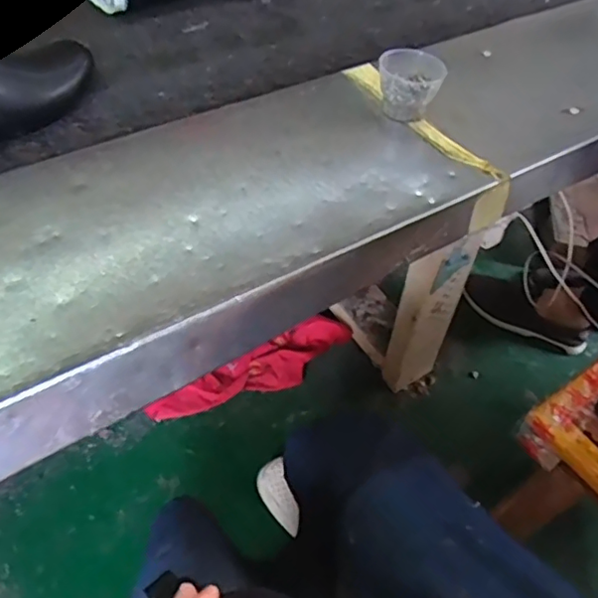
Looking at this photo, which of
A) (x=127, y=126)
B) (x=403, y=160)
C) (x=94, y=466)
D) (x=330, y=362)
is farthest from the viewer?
(x=330, y=362)

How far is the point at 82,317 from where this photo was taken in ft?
1.36

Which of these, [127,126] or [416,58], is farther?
[127,126]

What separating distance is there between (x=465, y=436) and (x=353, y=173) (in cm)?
80.8

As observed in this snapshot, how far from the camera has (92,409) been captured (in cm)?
39.7

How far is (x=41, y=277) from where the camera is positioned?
1.415ft

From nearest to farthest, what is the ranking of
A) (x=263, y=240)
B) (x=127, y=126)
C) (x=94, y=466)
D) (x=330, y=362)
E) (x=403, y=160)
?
1. (x=263, y=240)
2. (x=403, y=160)
3. (x=127, y=126)
4. (x=94, y=466)
5. (x=330, y=362)

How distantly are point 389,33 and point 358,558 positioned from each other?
2.105 feet

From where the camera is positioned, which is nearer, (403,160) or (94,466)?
(403,160)

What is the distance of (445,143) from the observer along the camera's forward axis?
53.6 cm

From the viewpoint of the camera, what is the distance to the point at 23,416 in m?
0.38

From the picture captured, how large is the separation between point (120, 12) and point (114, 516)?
797 mm

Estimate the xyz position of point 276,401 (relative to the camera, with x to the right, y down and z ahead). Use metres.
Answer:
(-0.043, 0.202, 1.168)

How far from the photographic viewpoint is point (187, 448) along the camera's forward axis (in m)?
1.11

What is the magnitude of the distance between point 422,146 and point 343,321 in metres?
0.68

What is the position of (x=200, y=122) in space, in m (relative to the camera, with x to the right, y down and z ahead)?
(-0.093, -0.167, 0.539)

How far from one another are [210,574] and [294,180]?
352 millimetres

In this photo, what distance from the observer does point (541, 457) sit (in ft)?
2.11

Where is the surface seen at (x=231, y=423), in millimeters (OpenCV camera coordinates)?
(-129, 240, 1145)

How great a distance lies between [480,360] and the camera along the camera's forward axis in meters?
1.24

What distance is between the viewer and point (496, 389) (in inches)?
47.68

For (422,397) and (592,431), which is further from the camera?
(422,397)

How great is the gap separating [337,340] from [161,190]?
0.74 m
